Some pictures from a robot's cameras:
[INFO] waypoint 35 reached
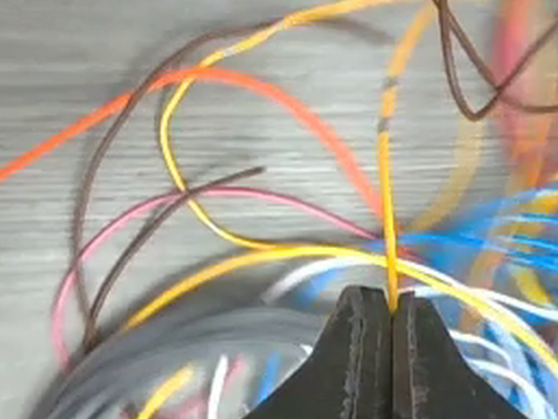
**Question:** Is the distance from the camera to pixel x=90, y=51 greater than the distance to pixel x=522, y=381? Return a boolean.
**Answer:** False

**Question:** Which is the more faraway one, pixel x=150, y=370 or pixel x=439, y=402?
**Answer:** Pixel x=150, y=370

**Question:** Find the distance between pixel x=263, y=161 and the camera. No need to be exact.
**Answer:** 25 centimetres

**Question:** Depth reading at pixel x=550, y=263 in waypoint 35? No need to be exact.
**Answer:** 27 centimetres

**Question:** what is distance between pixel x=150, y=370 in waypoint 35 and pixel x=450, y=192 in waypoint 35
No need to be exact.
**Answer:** 10 centimetres

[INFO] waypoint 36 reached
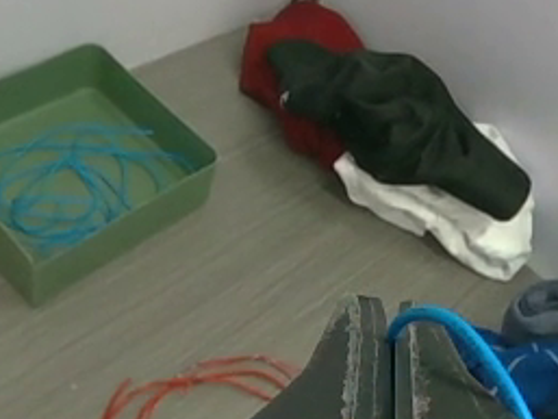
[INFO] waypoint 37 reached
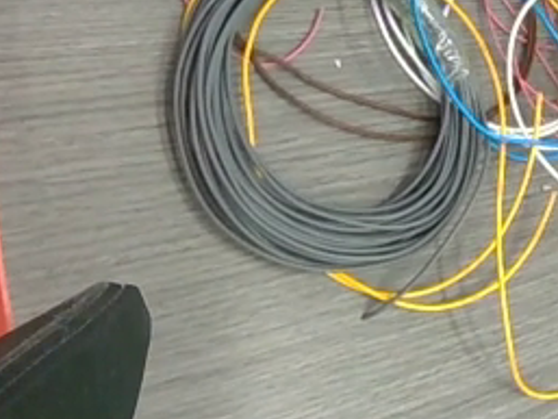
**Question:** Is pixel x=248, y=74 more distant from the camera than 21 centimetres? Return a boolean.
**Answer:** True

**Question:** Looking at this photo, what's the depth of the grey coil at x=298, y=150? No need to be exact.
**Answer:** 31 centimetres

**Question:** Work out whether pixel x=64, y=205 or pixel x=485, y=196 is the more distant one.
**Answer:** Pixel x=485, y=196

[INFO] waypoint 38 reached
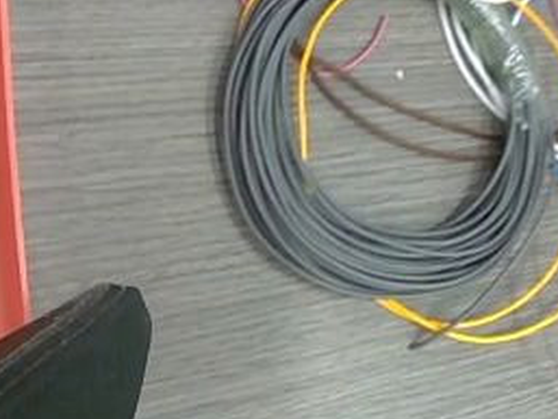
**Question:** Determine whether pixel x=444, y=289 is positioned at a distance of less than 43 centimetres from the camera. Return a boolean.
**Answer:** True

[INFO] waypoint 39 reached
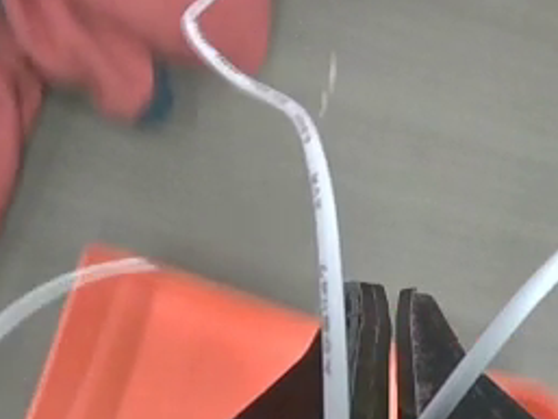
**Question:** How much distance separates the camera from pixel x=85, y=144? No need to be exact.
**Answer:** 41 centimetres

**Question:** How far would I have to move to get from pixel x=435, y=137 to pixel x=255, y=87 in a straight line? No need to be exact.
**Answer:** 9 centimetres

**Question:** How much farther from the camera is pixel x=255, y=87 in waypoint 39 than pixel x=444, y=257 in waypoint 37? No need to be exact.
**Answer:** 8 centimetres

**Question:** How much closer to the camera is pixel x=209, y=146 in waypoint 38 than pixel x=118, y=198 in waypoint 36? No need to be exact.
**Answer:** 53 centimetres

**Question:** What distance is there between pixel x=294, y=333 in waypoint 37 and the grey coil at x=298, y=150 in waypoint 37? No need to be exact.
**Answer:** 6 centimetres

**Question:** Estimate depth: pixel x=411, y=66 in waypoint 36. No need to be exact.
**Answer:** 80 centimetres

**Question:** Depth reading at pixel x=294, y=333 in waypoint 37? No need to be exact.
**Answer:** 29 centimetres

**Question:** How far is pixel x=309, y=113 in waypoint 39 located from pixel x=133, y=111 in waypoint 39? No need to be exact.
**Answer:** 9 centimetres

